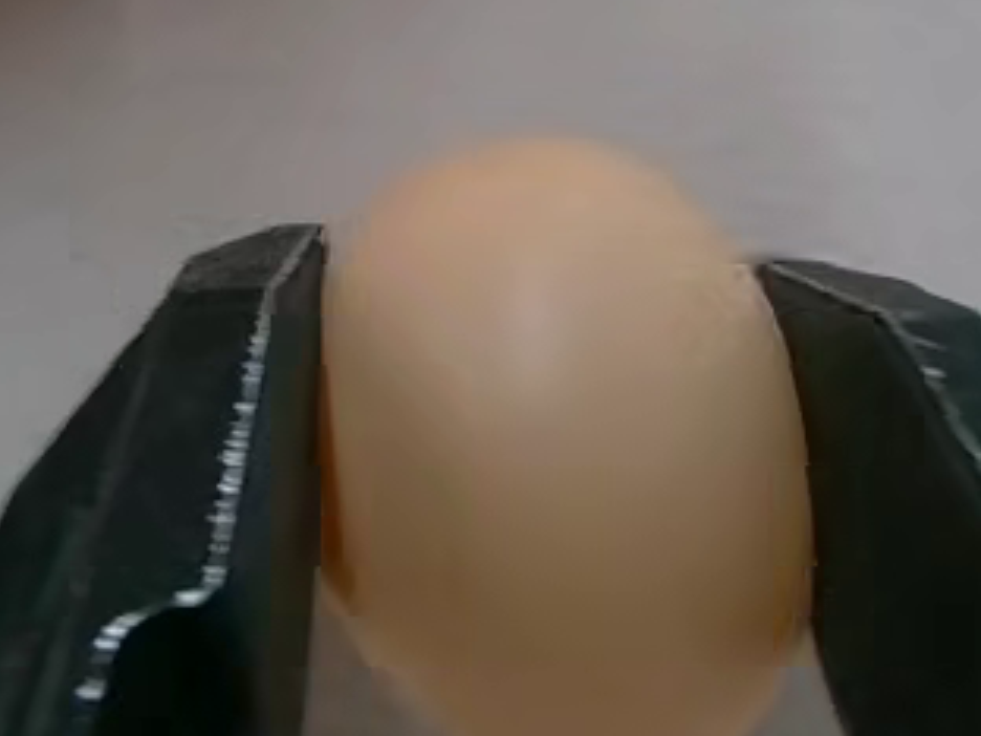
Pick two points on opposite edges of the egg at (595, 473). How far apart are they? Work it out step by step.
True size ≈ 3.3 cm
Edges: (325, 473), (806, 473)
Size in pixels = 806 - 325 = 481 px
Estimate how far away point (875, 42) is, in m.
0.134
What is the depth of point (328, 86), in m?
0.118
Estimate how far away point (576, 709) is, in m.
0.080
